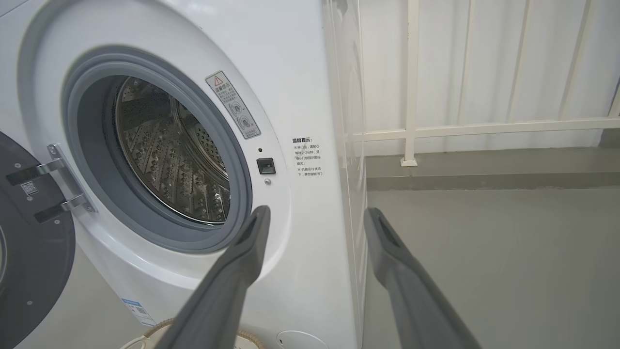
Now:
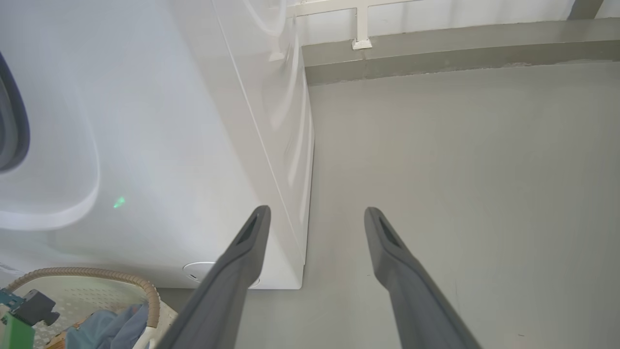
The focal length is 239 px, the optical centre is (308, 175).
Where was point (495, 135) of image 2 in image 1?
[530, 255]
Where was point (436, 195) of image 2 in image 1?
[475, 305]
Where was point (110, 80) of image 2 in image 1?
[305, 235]
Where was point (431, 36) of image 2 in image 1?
[470, 157]
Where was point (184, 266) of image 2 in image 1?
[281, 333]
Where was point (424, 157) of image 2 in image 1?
[464, 268]
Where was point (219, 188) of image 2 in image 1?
[331, 286]
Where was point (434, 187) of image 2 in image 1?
[474, 298]
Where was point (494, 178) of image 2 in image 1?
[528, 296]
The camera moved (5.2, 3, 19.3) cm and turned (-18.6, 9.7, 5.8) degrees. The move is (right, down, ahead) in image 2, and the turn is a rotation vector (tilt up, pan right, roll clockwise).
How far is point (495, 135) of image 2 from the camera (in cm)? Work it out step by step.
In image 1: (530, 255)
Lens distortion: too large to triangulate
Depth by eye ≈ 56.1 cm
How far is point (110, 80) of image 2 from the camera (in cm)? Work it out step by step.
In image 1: (305, 235)
Lens distortion: too large to triangulate
Depth by eye ≈ 12.5 cm
